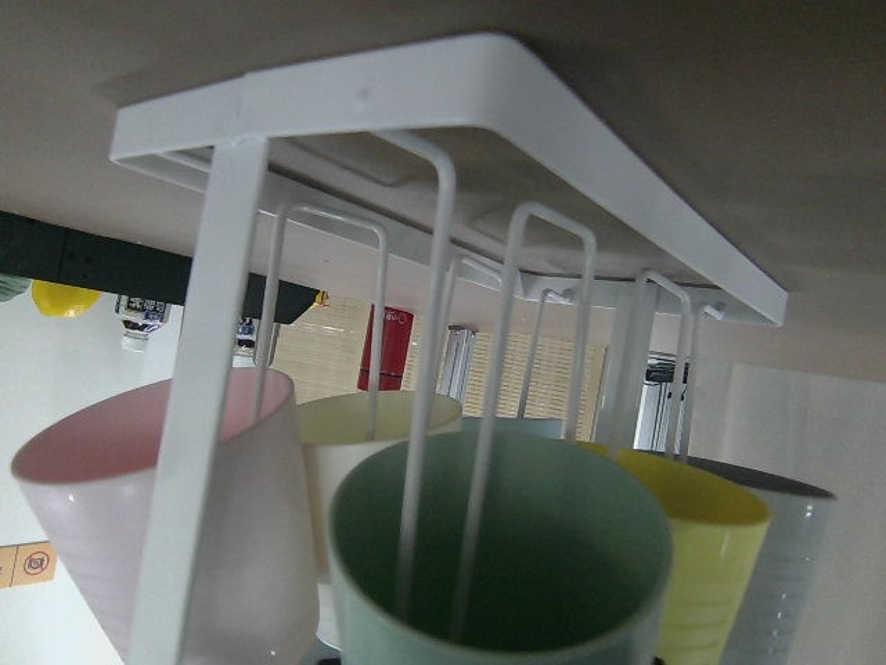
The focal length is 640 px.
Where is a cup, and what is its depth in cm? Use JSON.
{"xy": [573, 546], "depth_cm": 17.4}
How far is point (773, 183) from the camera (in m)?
0.146
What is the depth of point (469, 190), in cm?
19.8
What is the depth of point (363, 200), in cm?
24.0
